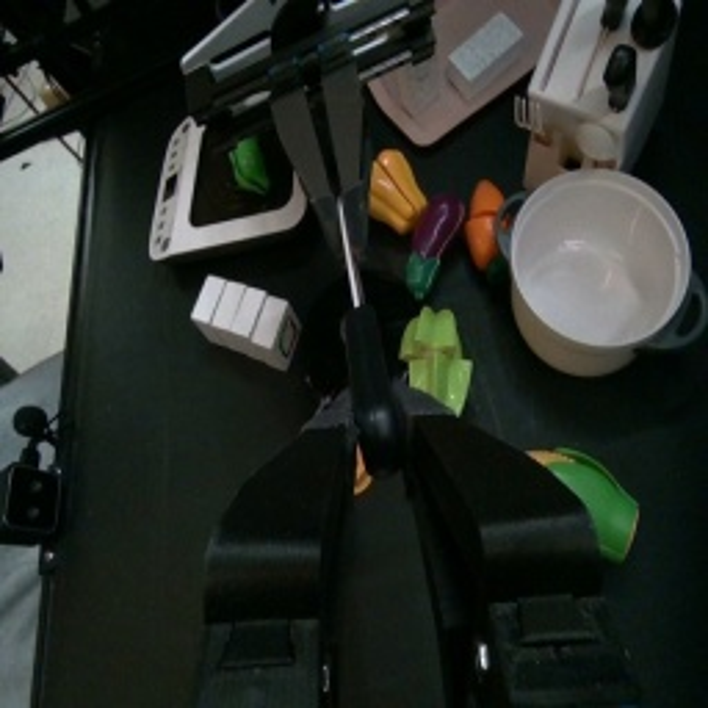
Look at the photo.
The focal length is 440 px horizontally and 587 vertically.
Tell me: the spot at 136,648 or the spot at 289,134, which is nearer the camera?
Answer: Between the spot at 136,648 and the spot at 289,134, the one more in the foreground is the spot at 289,134.
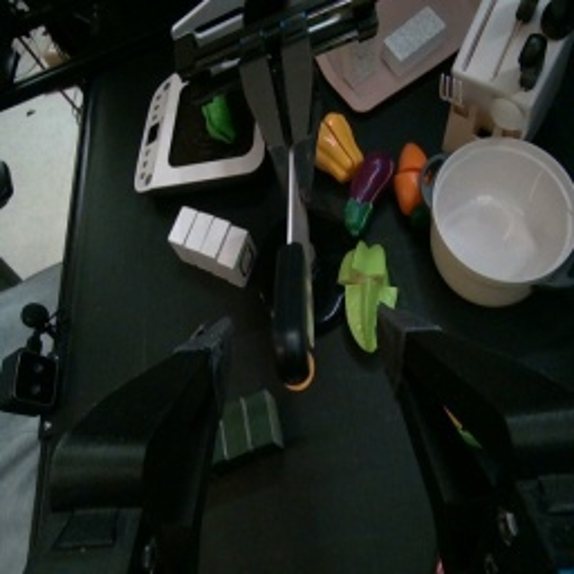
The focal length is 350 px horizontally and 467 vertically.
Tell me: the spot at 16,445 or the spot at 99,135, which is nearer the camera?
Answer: Between the spot at 16,445 and the spot at 99,135, the one more in the foreground is the spot at 16,445.
